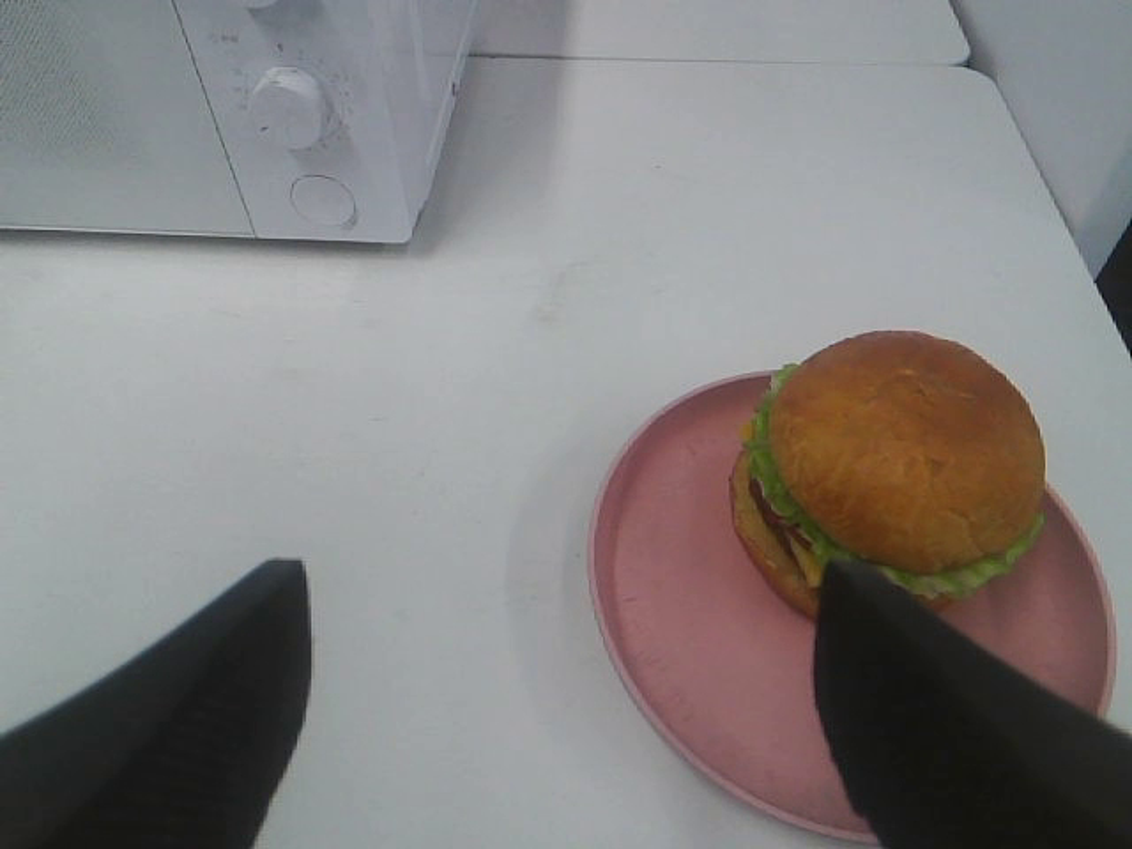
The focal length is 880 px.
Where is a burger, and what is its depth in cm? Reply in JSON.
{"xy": [894, 451], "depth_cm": 30.7}
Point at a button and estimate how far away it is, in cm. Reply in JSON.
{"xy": [321, 198], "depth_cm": 49.7}
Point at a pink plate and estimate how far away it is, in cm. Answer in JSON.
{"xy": [710, 653], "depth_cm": 35.9}
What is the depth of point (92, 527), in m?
0.409
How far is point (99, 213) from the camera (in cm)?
51.8
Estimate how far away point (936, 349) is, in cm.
33.1
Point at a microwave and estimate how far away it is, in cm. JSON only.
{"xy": [253, 119], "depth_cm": 44.3}
